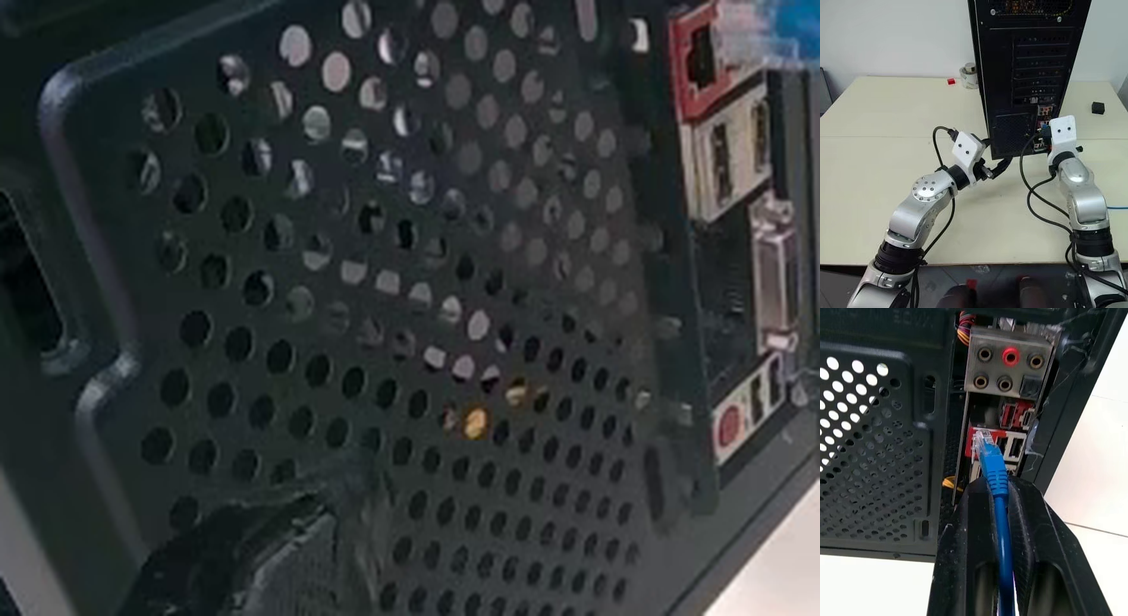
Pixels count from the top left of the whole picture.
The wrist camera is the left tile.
Point (450,205) from point (331,347), distance, in millimeters? No need to be exact. Tell me briefly.
Answer: 31 millimetres or so.
How far off is point (818,561) from point (45,475), in millimeters? No need to be exact. Tell me briefly.
Answer: 191 millimetres
Need to know the nearer one: point (450,205) or point (45,475). Answer in a sentence.
Answer: Point (45,475) is the nearer one.
Please tell me the depth of point (372,146) as seen from the camera. Use millimeters. No need to be exact. Answer in a sentence.
Answer: Its depth is about 179 millimetres.
how far between point (64,372) and point (17,384)
Use millimeters. No need to be exact. Answer in a sentence.
Answer: That's roughly 6 millimetres.
I'd like the distance from the camera to point (64,372). Use millimeters. No need to be exact. Tell me briefly.
Answer: Close to 152 millimetres.
Which is the far one, point (331,347) or point (818,561)? Tell me briefly.
Answer: Probably point (818,561).
How far does the camera sit from point (17,384), in millimeters? No need to be exact. Tell me briefly.
Answer: Roughly 148 millimetres from the viewpoint.
